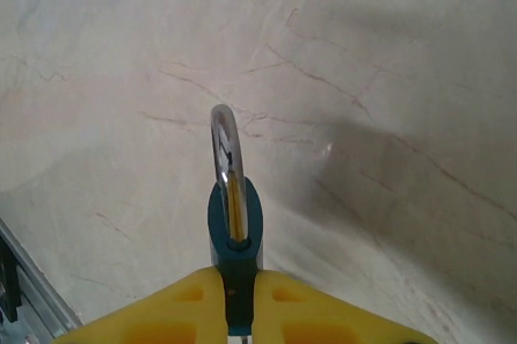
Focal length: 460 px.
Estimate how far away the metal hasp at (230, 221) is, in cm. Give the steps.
True size: about 1.1 cm
Edge pixels: (208, 221), (262, 221)
Size in pixels = 262 - 208 = 54 px
Depth = focal length * true size / size in pixels = 460 * 1.1 / 54 = 9.4 cm
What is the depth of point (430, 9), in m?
0.083
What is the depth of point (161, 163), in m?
0.165
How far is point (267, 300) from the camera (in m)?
0.076
